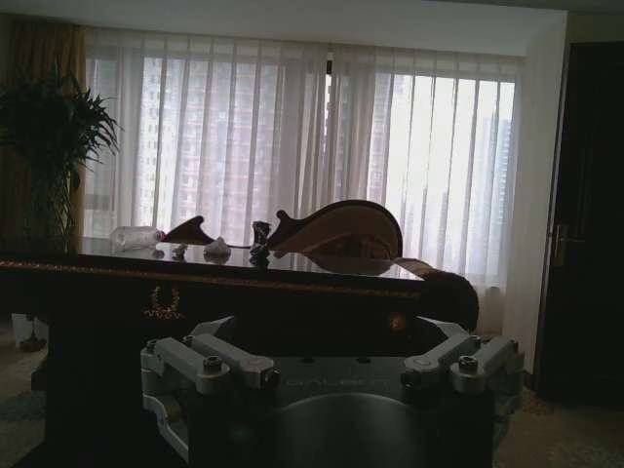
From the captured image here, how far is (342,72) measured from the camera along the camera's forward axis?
3105mm

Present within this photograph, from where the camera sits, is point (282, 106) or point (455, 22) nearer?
point (455, 22)

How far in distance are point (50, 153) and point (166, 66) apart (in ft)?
4.009

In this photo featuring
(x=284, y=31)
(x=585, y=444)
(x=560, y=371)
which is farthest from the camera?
(x=284, y=31)

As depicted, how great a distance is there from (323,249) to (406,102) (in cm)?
160.6

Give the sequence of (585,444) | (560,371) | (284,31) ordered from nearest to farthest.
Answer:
1. (585,444)
2. (560,371)
3. (284,31)

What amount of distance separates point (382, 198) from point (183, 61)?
1.965m

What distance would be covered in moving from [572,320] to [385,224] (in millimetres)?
1180

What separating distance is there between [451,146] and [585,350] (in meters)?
1.739

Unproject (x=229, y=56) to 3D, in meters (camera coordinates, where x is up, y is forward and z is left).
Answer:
(1.463, 3.079, 0.635)

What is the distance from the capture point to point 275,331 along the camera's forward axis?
34.89 inches

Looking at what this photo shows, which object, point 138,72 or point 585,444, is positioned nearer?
point 585,444

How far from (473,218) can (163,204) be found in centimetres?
255.1

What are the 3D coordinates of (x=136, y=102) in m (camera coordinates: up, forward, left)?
(1.094, 3.103, 1.399)

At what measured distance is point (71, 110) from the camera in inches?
86.06

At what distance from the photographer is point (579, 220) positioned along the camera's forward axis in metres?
2.083

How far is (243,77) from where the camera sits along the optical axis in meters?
3.086

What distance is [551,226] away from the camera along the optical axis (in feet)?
7.035

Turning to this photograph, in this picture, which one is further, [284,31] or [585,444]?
[284,31]

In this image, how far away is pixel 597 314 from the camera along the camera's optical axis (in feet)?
6.837

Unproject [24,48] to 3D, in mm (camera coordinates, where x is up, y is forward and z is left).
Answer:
(1454, 2923, 2188)

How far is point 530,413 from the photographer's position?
78.08 inches

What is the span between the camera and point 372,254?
2.226 metres
